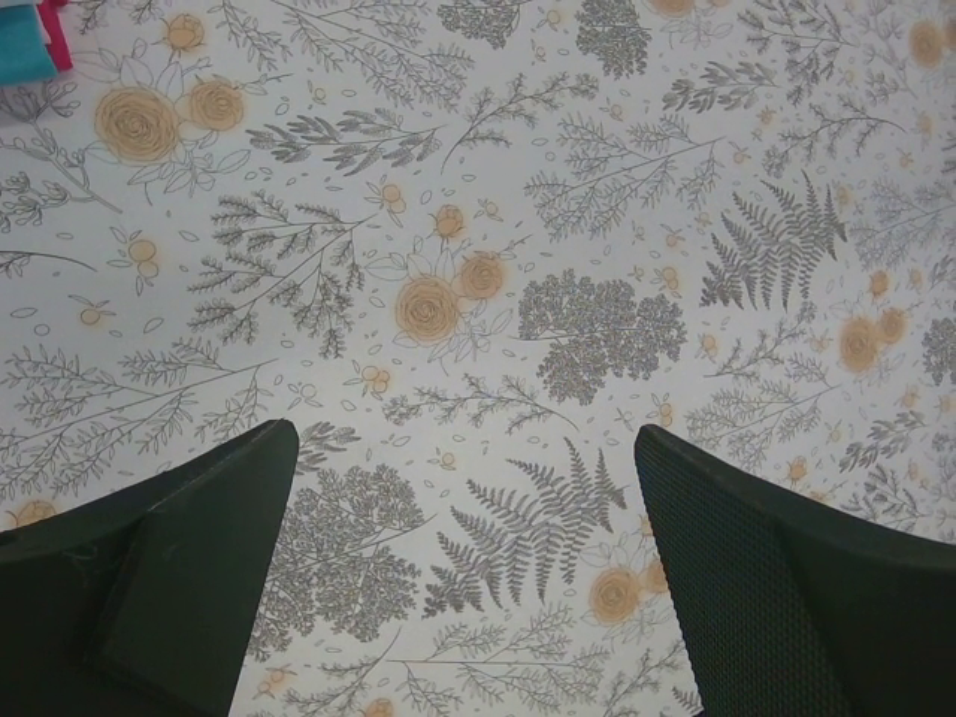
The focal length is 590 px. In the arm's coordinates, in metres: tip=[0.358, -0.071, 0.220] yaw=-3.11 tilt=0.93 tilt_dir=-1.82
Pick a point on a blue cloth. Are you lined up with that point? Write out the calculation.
Blue cloth: pixel (24, 59)
Spot straight below the gripper: (342, 395)
Gap right in the picture ≈ -0.141 m
Gap up in the picture ≈ 0.147 m
Picture right, in the arm's axes = (cos(yaw), sin(yaw)) = (cos(-3.11), sin(-3.11)) = (-1.000, -0.032)
Picture up, in the arm's axes = (-sin(yaw), cos(yaw)) = (0.032, -1.000)
Move = gap right * picture right + gap up * picture up = -0.141 * (-1.000, -0.032) + 0.147 * (0.032, -1.000) = (0.146, -0.142) m
Target = tip + move = (0.358, -0.071) + (0.146, -0.142) = (0.504, -0.213) m
Length of the move = sqrt(0.146^2 + (-0.142)^2) = 0.204 m
Lined up (within 0.02 m)? 0.204 >= 0.02, so no
